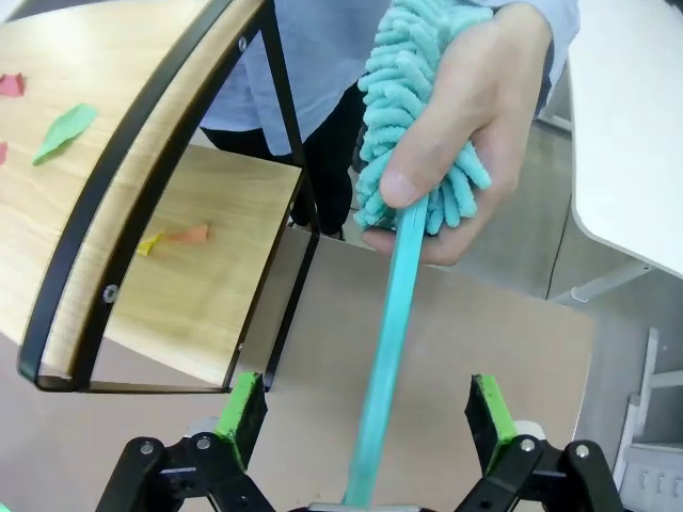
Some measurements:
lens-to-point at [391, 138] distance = 16.4 cm
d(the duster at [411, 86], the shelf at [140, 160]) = 12.4 cm
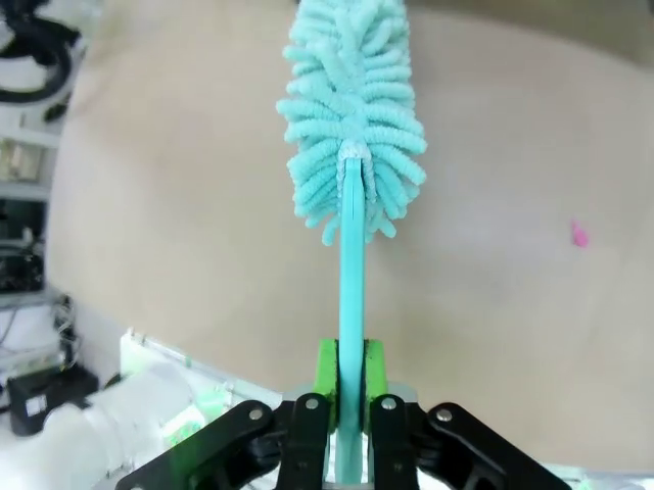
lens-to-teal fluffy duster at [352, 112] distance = 13.8 cm
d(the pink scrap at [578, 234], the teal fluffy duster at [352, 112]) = 26.0 cm
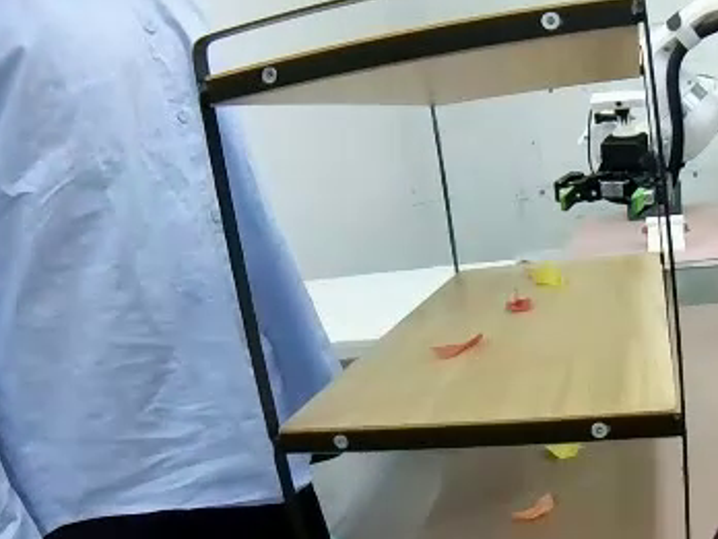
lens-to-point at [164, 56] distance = 59.0 cm
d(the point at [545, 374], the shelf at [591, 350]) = 4.4 cm
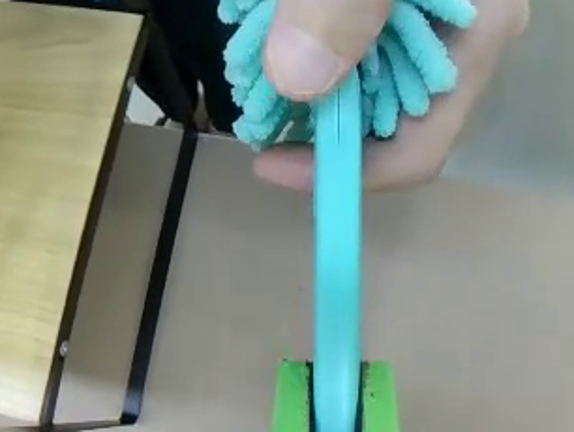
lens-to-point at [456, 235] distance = 45.1 cm
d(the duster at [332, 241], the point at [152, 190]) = 33.8 cm
